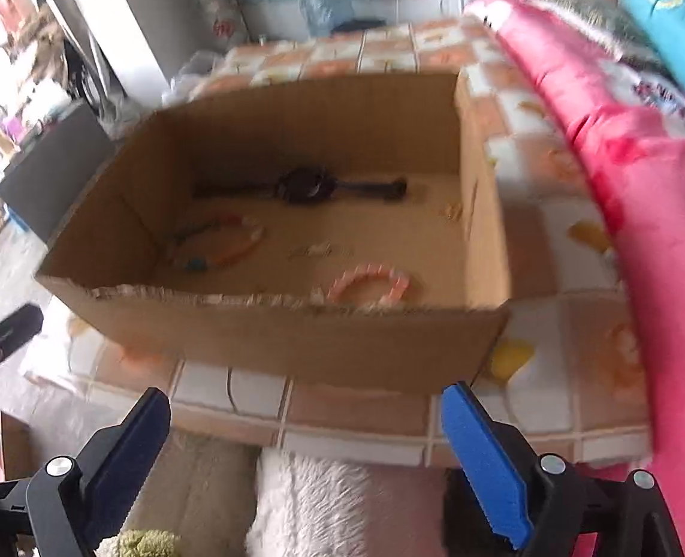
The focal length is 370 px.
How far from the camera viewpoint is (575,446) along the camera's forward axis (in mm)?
184

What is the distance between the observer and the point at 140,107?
1622 millimetres

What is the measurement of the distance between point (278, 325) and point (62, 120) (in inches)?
62.60

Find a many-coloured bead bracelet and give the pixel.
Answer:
(240, 250)

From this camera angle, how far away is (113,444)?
0.226 ft

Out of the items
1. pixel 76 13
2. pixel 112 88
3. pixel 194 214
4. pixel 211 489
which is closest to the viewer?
pixel 211 489

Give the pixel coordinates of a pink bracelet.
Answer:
(348,277)

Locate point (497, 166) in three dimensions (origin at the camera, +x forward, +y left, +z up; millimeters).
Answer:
(333, -156, 111)

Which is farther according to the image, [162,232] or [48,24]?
[48,24]

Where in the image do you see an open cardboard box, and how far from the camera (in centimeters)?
[276,340], 19.0 centimeters

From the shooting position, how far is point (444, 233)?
0.305 metres

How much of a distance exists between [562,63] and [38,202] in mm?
1734

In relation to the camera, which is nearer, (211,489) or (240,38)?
(211,489)

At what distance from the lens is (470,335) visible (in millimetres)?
155

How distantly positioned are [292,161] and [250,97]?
8.0cm

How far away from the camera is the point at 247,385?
257 millimetres

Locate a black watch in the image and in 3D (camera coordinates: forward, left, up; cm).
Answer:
(303, 184), at (35.0, 3.7, 9.1)

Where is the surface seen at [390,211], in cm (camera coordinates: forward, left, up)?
(32.8, -4.4, 6.0)

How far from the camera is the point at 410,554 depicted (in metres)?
0.196

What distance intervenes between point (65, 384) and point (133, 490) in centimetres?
30.7

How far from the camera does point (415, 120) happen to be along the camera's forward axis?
0.300 meters
